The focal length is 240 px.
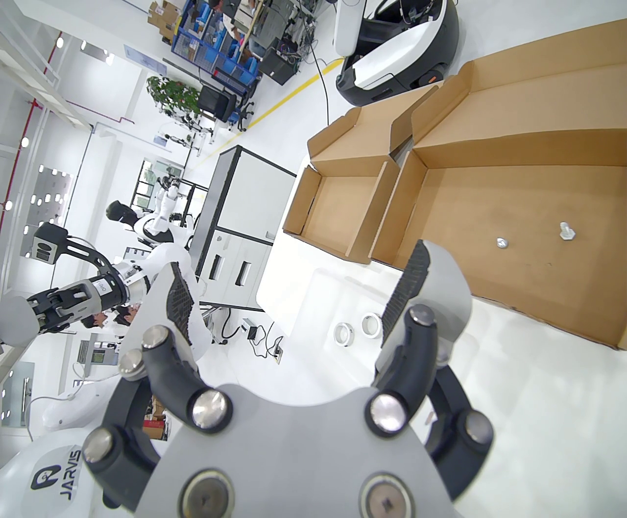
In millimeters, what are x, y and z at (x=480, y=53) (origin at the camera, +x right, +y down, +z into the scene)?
(969, -1070, 1131)

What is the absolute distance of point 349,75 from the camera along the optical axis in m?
1.45

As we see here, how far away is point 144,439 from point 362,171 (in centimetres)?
60.2

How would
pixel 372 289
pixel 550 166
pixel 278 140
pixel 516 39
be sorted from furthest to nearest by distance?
pixel 278 140
pixel 516 39
pixel 372 289
pixel 550 166

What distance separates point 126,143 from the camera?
5191mm

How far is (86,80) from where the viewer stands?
173.39 inches

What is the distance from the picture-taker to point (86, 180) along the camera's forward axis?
16.199ft

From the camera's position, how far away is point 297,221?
2.438 feet

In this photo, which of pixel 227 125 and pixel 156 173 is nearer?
pixel 227 125

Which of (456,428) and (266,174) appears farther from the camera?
(266,174)

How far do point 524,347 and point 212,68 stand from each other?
5505 mm

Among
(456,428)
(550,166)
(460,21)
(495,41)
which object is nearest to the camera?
(456,428)

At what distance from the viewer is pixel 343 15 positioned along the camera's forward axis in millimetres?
1139

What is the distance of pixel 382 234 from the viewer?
427mm

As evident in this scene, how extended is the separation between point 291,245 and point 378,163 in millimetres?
396

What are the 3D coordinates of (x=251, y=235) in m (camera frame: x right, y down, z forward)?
(-0.239, -0.078, 1.114)

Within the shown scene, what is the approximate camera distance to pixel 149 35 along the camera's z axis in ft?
11.86

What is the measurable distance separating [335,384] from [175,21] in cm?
549.9

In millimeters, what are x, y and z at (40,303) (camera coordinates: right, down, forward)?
(-329, 64, 280)

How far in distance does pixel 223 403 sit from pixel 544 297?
0.39 meters

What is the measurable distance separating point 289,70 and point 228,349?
370.2 cm

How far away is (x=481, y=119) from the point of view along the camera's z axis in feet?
1.15

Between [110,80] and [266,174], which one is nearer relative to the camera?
[266,174]
